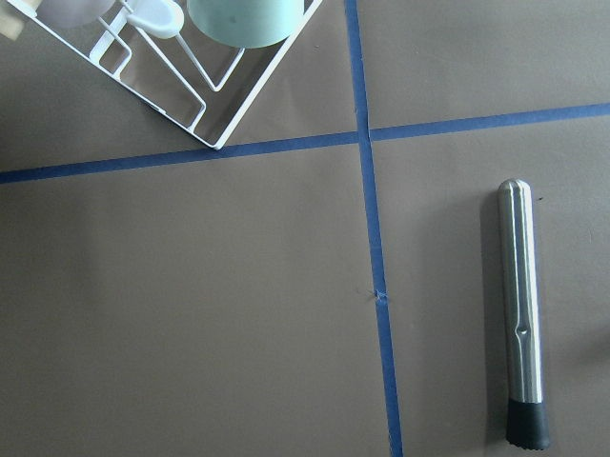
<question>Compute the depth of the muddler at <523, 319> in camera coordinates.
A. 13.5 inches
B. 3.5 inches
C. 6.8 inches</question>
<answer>A</answer>
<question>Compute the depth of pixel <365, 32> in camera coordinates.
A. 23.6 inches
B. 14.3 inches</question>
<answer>B</answer>
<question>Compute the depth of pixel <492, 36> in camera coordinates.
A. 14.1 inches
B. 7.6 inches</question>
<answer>A</answer>
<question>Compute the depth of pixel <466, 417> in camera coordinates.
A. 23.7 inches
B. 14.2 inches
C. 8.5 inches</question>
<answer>B</answer>
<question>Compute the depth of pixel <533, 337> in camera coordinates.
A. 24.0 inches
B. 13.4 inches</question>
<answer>B</answer>
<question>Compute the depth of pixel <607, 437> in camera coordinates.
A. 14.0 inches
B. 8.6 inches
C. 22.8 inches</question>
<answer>A</answer>
